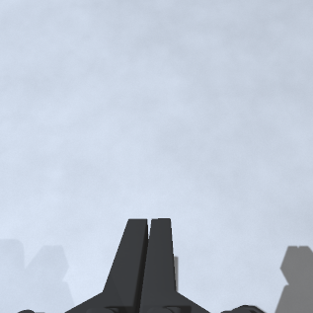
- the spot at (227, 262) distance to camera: 0.273 m.
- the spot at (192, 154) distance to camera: 0.306 m.
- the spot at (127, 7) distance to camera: 0.365 m.
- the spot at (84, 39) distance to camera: 0.355 m.
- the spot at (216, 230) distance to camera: 0.282 m.
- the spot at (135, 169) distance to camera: 0.305 m.
